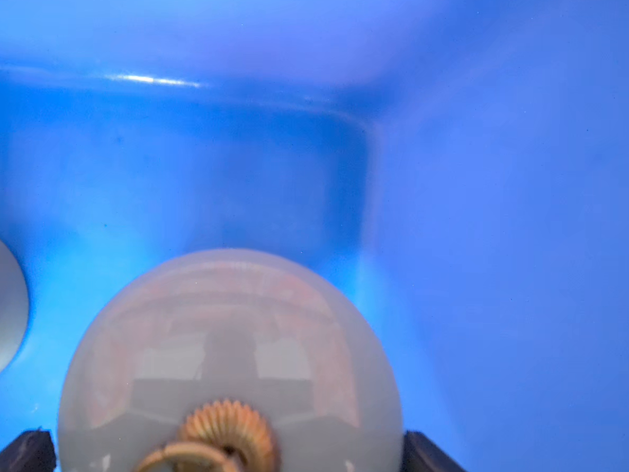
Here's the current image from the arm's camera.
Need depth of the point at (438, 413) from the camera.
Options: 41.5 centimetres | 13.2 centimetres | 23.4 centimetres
13.2 centimetres
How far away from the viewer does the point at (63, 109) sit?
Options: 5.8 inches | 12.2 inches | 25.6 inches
5.8 inches
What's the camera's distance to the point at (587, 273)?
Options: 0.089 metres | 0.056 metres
0.089 metres
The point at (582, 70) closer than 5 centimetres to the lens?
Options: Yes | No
No
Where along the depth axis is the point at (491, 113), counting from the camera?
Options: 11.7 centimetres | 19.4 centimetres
11.7 centimetres
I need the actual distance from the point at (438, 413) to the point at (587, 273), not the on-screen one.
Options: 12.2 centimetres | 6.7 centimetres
6.7 centimetres
